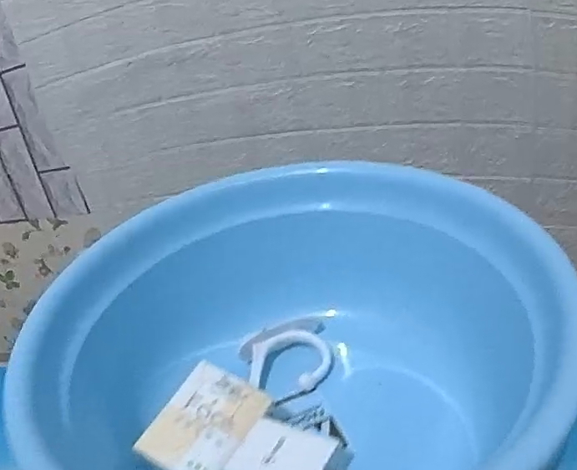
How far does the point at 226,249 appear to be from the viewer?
316 millimetres

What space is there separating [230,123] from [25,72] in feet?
1.09

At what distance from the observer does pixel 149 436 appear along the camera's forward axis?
0.23 meters

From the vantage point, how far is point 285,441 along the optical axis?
22.3 cm

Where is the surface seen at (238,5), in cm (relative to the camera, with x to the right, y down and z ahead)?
(-5.3, -29.6, 60.7)

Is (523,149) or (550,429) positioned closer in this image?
(550,429)

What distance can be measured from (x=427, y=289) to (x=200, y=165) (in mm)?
520

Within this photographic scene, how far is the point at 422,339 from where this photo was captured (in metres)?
0.29

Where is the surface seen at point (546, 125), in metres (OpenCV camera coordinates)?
(0.339, -0.160, 0.608)

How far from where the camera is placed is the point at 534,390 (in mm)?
164

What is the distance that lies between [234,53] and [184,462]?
0.55 metres

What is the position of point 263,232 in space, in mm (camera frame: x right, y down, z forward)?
(-15, -2, 320)

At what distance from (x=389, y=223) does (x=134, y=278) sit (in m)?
0.15

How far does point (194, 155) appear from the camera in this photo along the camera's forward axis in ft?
2.42

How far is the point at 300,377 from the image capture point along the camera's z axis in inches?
11.29

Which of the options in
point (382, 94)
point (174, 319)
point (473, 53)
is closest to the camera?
point (174, 319)

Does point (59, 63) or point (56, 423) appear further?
point (59, 63)

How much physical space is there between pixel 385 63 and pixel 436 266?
41.3 centimetres

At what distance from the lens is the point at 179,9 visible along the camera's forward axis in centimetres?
61.9

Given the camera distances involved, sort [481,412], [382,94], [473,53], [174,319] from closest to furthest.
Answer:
[481,412] → [174,319] → [473,53] → [382,94]

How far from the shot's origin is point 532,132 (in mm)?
619

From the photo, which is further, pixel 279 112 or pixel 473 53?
pixel 279 112

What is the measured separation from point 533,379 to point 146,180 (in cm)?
69.0
